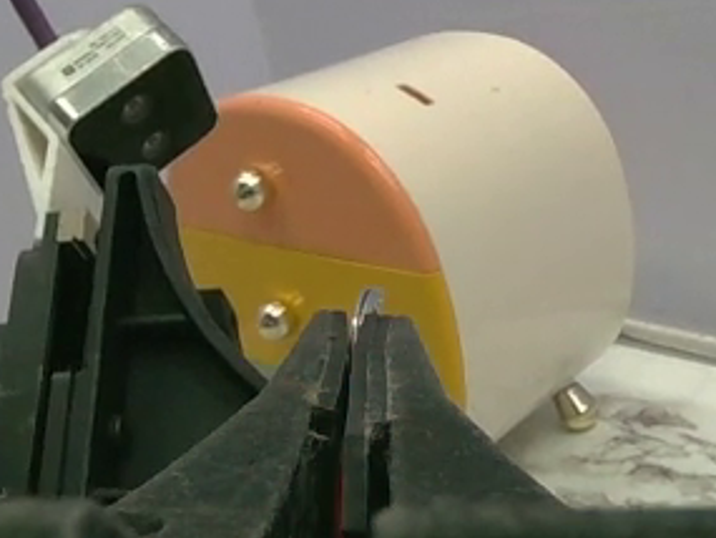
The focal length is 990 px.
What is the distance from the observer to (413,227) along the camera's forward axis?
1.498 feet

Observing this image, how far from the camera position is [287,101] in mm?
495

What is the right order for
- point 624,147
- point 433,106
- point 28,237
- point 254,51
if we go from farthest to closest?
point 254,51
point 28,237
point 624,147
point 433,106

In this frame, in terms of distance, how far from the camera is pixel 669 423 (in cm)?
61.7

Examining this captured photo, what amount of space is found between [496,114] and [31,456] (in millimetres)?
358

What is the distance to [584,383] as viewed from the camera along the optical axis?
68.1 centimetres

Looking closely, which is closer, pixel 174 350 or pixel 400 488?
pixel 400 488

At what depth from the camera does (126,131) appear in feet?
0.895

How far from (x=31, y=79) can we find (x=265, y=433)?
0.640 feet

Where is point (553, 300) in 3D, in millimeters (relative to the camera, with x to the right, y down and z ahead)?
(105, 17, 529)

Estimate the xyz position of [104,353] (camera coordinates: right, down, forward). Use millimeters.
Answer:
(-54, 18, 215)

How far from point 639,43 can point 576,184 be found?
0.580 feet

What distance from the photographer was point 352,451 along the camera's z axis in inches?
3.65

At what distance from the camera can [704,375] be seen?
2.155 ft

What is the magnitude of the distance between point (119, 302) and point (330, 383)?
0.397 ft

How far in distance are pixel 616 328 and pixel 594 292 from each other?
0.055 meters

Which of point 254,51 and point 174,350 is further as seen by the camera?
point 254,51

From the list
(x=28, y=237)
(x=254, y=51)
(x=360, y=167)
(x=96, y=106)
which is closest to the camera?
(x=96, y=106)

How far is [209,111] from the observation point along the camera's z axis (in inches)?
11.49

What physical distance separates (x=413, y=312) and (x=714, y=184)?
29.5 centimetres

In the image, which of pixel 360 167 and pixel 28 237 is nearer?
pixel 360 167

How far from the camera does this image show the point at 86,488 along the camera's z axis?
20.0 cm

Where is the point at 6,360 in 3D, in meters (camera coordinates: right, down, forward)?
(-0.078, 0.020, 0.224)
